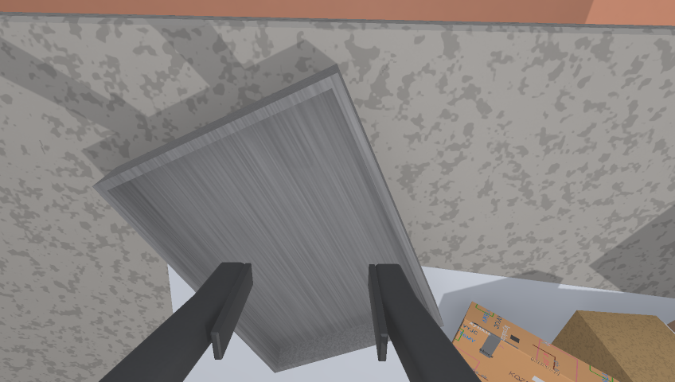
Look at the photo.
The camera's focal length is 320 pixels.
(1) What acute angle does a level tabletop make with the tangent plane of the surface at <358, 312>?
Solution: 0°
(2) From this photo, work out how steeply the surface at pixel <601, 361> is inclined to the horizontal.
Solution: 90°
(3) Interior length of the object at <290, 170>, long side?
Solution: 150 mm
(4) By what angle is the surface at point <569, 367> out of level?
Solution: 90°
